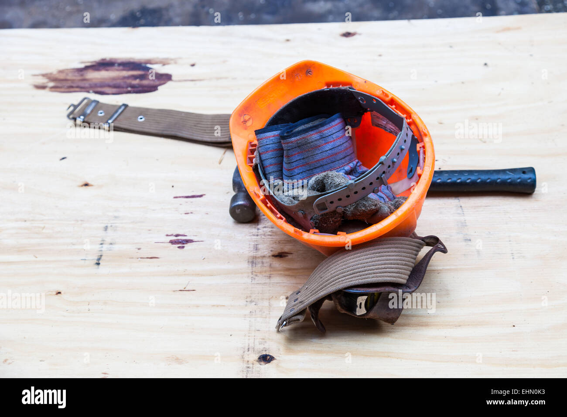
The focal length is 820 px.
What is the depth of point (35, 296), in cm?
105.6
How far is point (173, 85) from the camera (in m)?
1.311
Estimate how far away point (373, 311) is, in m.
0.961
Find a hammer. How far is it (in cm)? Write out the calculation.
Position in the image: (241, 201)
Edge pixels: (235, 168), (245, 222)
Size in the image = sqrt((245 - 235)^2 + (222 - 168)^2) = 55 px
Actual size ≈ 7.4 cm
Depth = focal length * actual size / size in the image = 820 * 7.4 / 55 = 110.3 cm
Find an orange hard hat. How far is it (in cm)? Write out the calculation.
Position in the image: (364, 144)
Edge pixels: (243, 101), (425, 193)
Size in the image = sqrt((425 - 243)^2 + (193 - 101)^2) = 204 px
Actual size ≈ 26.0 cm
Depth = focal length * actual size / size in the image = 820 * 26.0 / 204 = 104.5 cm
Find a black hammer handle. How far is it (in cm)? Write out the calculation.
Position in the image: (485, 180)
Edge pixels: (431, 181), (534, 179)
Size in the image = sqrt((534 - 431)^2 + (181 - 179)^2) = 103 px
Actual size ≈ 13.9 cm
Depth = focal length * actual size / size in the image = 820 * 13.9 / 103 = 110.7 cm
